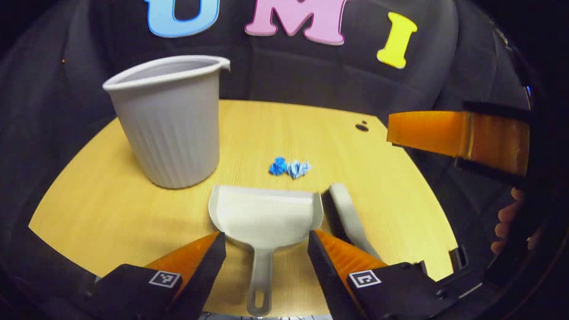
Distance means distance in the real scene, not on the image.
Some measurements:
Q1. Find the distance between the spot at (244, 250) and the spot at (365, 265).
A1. Estimated: 21.4 centimetres.

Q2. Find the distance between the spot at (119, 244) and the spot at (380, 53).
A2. Estimated: 93.0 centimetres.

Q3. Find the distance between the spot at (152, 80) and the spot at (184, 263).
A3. Estimated: 21.1 centimetres.

